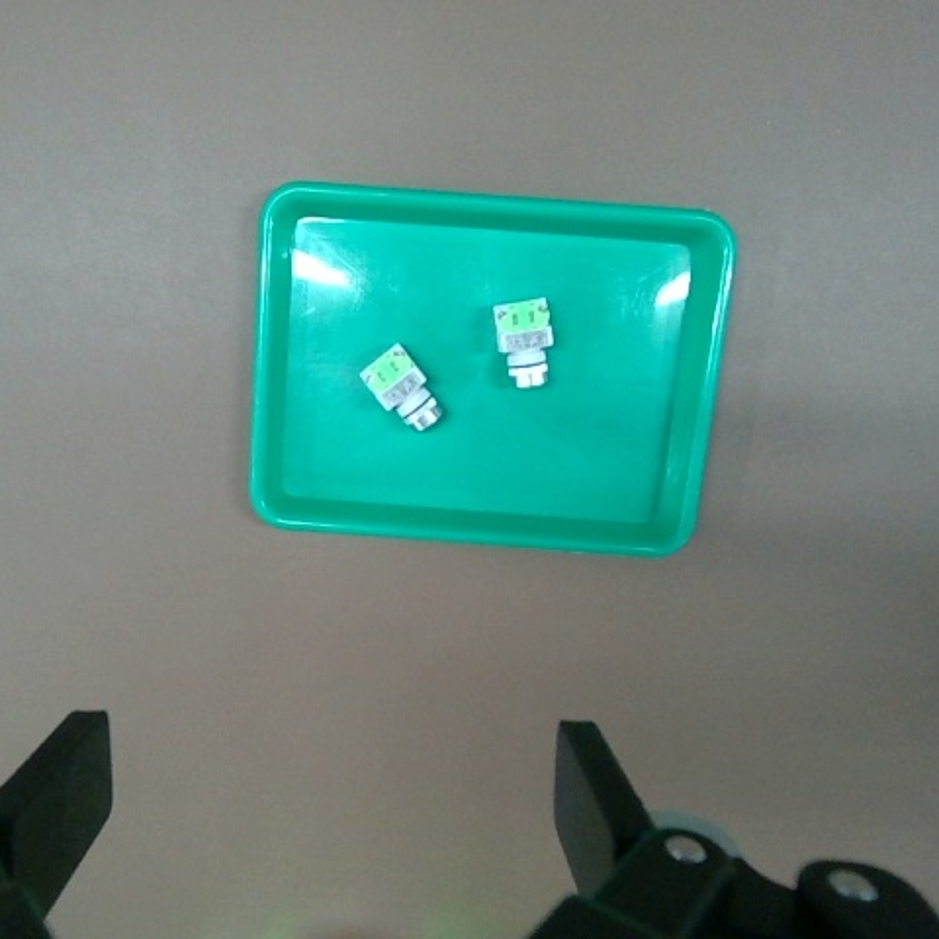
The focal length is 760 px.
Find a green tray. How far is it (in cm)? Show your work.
Location: (339, 472)
Edge pixels: (255, 354), (717, 386)
Apparent size = √((717 - 255)² + (386 - 354)²) = 463 px
Actual size ≈ 33.9 cm
Distance = focal length × actual size / apparent size = 760 × 33.9 / 463 = 55.6 cm
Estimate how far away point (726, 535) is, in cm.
59.9
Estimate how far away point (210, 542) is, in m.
0.611
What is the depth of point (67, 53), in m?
0.540
